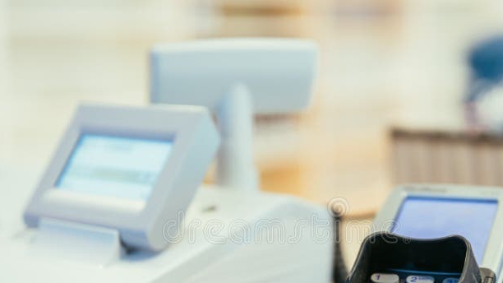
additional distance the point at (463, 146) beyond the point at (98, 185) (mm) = 416
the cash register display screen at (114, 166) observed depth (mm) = 840
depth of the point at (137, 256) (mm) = 796
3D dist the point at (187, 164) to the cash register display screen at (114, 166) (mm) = 73
